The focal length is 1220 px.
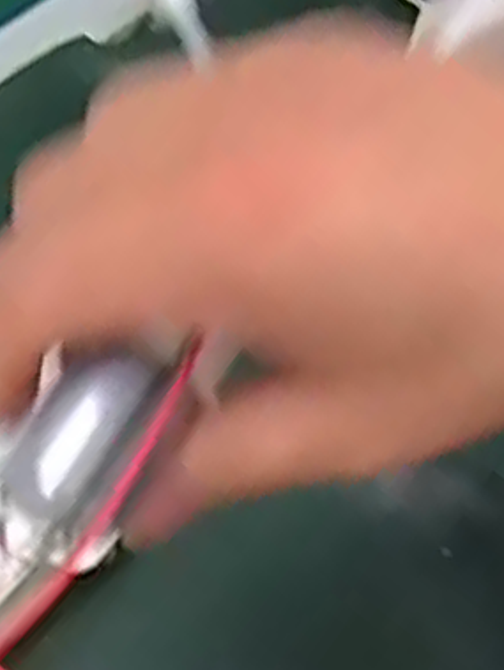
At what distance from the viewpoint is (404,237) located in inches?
7.06

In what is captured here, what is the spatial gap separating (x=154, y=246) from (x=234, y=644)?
0.609 feet

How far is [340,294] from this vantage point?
0.180 meters

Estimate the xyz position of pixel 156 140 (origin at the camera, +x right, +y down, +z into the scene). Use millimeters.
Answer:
(-15, -32, 200)

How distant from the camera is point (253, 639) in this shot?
0.338 meters

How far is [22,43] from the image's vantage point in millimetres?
514

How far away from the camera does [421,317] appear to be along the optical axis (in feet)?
0.594

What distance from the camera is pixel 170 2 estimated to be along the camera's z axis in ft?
1.298

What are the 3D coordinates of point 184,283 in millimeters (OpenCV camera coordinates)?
(-10, -8, 181)

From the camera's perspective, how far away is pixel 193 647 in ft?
1.110

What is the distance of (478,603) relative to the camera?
0.338 m

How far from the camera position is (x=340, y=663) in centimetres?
33.2

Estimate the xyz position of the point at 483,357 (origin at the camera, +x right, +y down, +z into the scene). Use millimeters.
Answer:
(36, 4, 184)
